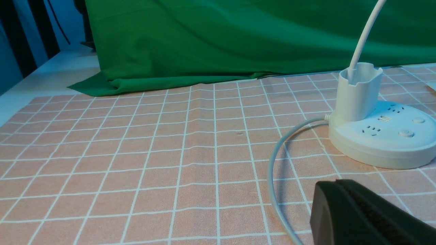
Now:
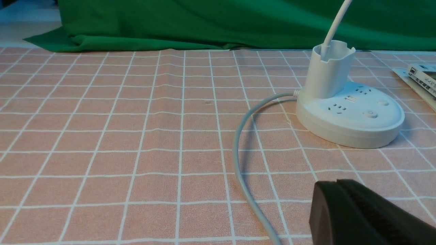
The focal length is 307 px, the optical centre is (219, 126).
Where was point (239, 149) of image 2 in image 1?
[274, 179]
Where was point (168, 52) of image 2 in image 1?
[198, 86]
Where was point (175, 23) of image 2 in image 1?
[203, 60]
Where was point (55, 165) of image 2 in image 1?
[102, 205]
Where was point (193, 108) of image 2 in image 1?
[225, 139]
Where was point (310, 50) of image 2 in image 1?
[338, 73]
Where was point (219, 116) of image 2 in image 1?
[251, 146]
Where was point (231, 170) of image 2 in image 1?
[268, 201]
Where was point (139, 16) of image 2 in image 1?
[170, 56]
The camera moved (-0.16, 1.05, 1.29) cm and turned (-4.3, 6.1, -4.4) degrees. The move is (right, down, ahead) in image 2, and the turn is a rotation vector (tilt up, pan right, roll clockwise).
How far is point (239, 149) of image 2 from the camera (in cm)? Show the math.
Same point in image 1: (274, 179)
Lens distortion: small
With the camera's turn undone = (274, 179) rotated by (4.3, -6.1, 4.4) degrees = (237, 158)
Shift in y = 158 - 149 = 9 px, too small to triangulate
Estimated depth ≈ 35.6 cm
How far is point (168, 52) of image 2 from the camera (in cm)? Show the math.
Same point in image 1: (198, 86)
Lens distortion: small
With the camera's turn undone = (198, 86) rotated by (4.3, -6.1, 4.4) degrees = (168, 59)
Shift in y = 59 - 52 = 7 px, too small to triangulate
Estimated depth ≈ 56.1 cm
